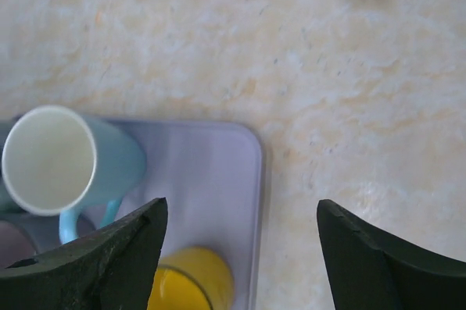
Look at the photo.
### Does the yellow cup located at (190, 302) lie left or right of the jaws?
Left.

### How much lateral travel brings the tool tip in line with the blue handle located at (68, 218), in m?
Left 0.136 m.

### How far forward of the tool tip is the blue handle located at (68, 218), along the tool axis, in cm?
Approx. 3.8 cm.

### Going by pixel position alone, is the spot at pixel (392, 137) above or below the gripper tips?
Above.

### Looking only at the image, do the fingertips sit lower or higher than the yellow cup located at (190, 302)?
Higher.

